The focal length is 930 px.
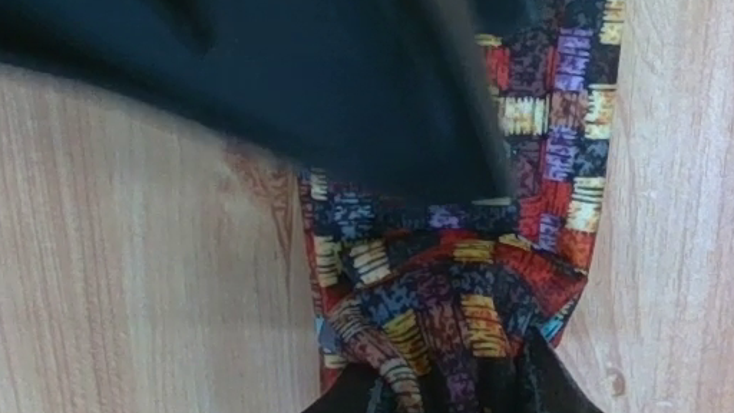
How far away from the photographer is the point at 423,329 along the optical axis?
124 millimetres

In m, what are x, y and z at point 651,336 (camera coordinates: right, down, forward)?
(0.048, 0.022, 0.151)

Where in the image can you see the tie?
(556,68)

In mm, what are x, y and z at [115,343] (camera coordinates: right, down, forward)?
(-42, 23, 163)

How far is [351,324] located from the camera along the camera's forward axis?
0.13 meters

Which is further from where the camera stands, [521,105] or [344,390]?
[521,105]

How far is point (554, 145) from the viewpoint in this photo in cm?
13.4

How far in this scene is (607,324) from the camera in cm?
15.1

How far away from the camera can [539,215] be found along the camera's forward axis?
0.14m

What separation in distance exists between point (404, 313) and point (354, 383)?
1.6 cm

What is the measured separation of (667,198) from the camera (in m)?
0.14

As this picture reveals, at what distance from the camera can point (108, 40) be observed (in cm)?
8.6

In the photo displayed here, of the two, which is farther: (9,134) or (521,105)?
(9,134)

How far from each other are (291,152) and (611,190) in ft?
0.21

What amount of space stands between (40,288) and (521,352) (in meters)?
0.08

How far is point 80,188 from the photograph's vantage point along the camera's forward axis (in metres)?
0.15

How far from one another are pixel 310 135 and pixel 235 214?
61 millimetres

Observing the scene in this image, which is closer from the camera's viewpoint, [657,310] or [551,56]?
[551,56]
